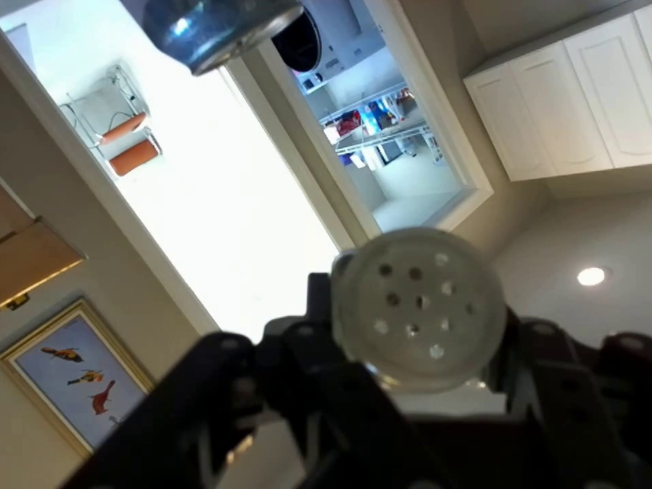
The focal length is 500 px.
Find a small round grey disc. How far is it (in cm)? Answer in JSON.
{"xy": [418, 297], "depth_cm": 14.2}
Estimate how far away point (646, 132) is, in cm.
242.4
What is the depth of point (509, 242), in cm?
333.6
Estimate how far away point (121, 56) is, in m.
3.192
